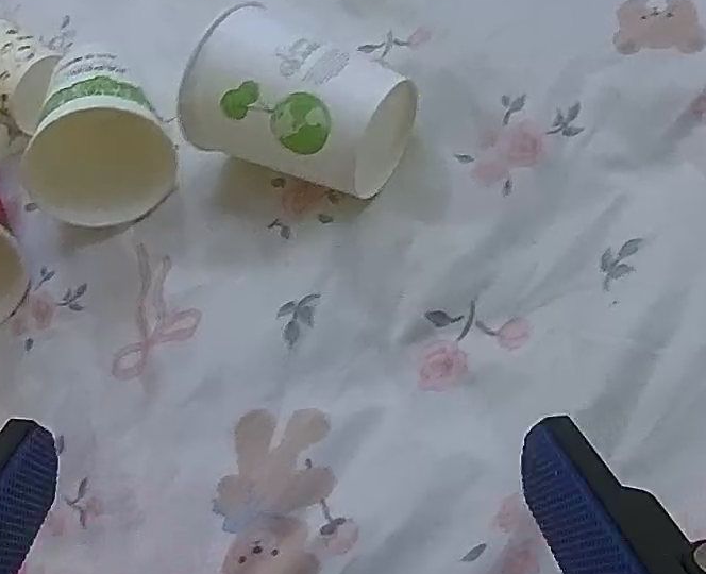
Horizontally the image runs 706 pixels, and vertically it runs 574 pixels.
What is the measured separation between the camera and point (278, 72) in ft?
0.80

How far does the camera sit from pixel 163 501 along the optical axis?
0.830 ft

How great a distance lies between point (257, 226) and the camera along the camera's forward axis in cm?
28.9

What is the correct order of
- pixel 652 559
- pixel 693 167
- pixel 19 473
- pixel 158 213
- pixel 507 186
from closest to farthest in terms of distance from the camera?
pixel 652 559
pixel 19 473
pixel 693 167
pixel 507 186
pixel 158 213

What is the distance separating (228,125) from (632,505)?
216mm

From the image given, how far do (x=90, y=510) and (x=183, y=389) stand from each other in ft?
0.23

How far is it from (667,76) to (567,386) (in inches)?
5.23

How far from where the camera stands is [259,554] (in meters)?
0.23

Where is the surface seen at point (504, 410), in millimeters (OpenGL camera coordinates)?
(54, -44, -224)

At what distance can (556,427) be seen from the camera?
11.1 centimetres

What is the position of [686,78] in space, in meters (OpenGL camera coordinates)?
(0.138, 0.082, -0.233)

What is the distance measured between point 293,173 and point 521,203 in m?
0.09

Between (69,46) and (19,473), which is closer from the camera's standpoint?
(19,473)

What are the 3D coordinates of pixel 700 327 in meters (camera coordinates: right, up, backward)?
(0.119, -0.015, -0.201)

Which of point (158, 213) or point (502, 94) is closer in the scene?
point (502, 94)

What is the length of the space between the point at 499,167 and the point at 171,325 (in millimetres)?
157

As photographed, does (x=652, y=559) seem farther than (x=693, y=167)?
No

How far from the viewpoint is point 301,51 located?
246mm

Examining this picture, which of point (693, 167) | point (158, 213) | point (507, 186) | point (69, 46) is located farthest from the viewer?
point (69, 46)

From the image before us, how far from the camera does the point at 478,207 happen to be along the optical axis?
0.26 meters

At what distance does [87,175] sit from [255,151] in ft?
0.30

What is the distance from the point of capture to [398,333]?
24.9 centimetres

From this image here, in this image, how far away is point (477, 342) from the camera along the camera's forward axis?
0.24m
